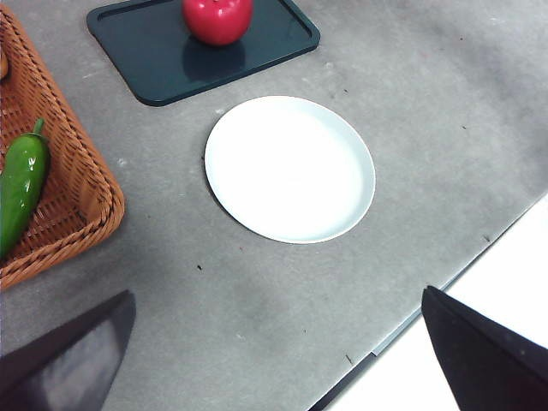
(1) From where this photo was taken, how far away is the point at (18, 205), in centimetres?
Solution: Looks like 32.0 centimetres.
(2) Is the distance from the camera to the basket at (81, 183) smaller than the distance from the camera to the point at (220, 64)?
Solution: Yes
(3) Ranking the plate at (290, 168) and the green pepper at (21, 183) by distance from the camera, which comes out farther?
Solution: The plate, it's more distant.
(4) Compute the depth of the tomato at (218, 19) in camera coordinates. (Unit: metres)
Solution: Looks like 0.450 metres.
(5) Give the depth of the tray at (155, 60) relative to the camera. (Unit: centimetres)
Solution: Around 46.2 centimetres.
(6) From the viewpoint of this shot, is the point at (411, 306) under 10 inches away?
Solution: No
